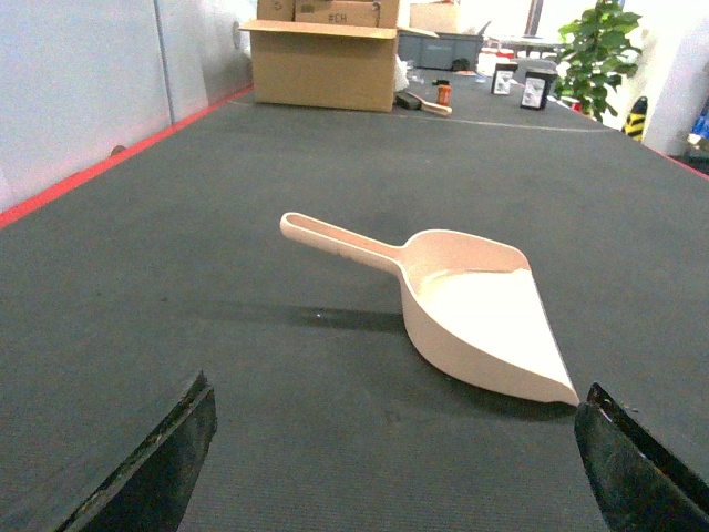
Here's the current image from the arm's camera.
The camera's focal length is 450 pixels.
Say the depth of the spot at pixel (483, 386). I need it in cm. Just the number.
37.8
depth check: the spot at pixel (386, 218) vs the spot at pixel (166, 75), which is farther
spot at pixel (166, 75)
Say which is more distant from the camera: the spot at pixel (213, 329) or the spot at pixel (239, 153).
spot at pixel (239, 153)
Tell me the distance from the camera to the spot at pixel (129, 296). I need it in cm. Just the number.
48.4
